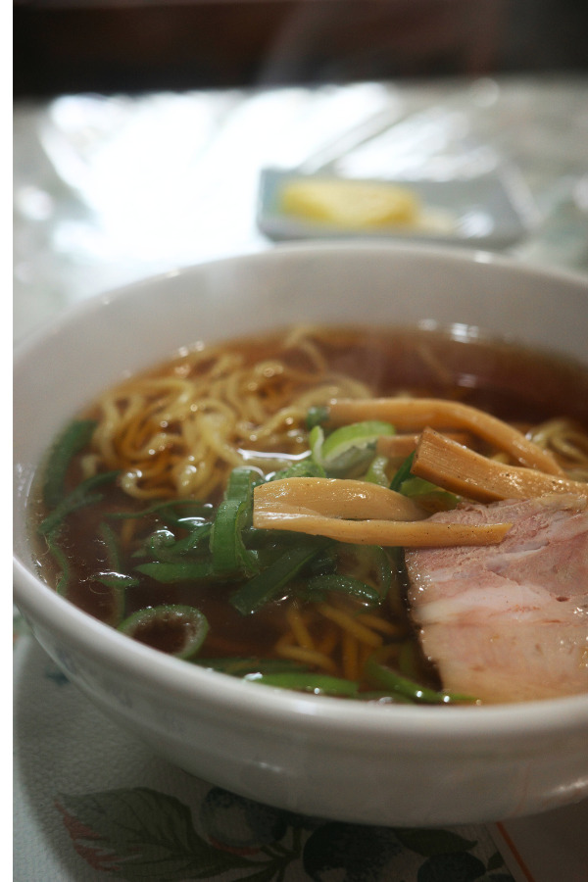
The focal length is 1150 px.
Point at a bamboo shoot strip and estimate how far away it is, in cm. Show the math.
Position in the image: (382, 529)
Endpoints: (253, 521), (502, 537)
Size in pixels = √((502 - 253)² + (537 - 521)²) = 250 px
Real size ≈ 6.8 cm
Depth = focal length × real size / size in pixels = 1150 × 6.8 / 250 = 31.3 cm
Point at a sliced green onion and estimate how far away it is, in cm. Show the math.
Position in the image: (308, 683)
Endpoints: (245, 676), (358, 689)
Size in pixels = √((358 - 245)² + (689 - 676)²) = 114 px
Real size ≈ 2.8 cm
Depth = focal length × real size / size in pixels = 1150 × 2.8 / 114 = 28.2 cm
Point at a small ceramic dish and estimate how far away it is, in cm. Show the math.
Position in the image: (437, 218)
Endpoints: (257, 210), (533, 212)
Size in pixels = √((533 - 257)² + (212 - 210)²) = 276 px
Real size ≈ 13.5 cm
Depth = focal length × real size / size in pixels = 1150 × 13.5 / 276 = 56.2 cm
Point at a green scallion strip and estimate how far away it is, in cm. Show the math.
Position in the image: (251, 665)
Endpoints: (194, 661), (307, 668)
Size in pixels = √((307 - 194)² + (668 - 661)²) = 113 px
Real size ≈ 2.9 cm
Depth = focal length × real size / size in pixels = 1150 × 2.9 / 113 = 29.5 cm
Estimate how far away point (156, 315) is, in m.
0.40
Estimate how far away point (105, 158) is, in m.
0.66
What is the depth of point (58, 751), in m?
0.30
